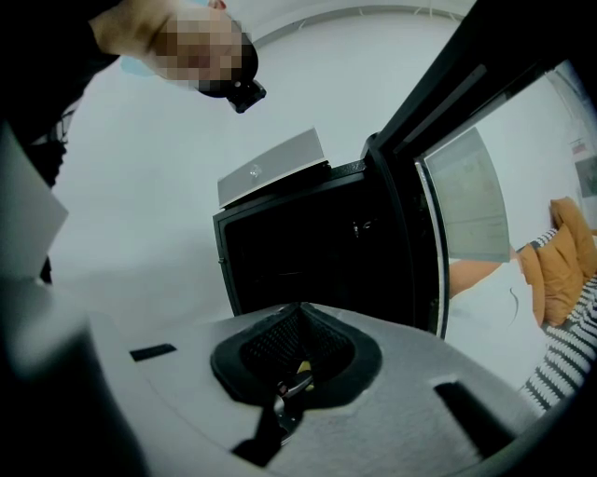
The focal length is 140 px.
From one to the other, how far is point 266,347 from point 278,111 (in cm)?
87.9

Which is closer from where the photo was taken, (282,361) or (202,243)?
(282,361)

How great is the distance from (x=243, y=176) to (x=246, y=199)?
4.5cm

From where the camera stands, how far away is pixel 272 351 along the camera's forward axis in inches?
2.82

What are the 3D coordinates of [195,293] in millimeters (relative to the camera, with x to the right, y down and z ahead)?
(-428, 237, 474)

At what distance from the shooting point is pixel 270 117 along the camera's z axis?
1.946ft

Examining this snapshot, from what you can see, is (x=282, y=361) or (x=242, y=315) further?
(x=242, y=315)

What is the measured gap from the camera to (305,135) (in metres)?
0.190

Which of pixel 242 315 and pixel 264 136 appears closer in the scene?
pixel 242 315

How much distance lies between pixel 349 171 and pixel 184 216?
63.7 centimetres

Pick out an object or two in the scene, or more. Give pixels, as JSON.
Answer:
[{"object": "glass door", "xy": [437, 242]}, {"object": "open fridge", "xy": [308, 252]}]

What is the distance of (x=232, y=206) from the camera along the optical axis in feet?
0.902

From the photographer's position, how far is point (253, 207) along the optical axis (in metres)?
0.256

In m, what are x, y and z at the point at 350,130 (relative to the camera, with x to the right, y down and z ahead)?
(0.210, -0.442, 0.490)

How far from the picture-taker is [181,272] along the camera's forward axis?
443mm

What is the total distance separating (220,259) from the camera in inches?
11.49

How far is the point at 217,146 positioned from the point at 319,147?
0.824m

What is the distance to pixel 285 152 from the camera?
205 millimetres
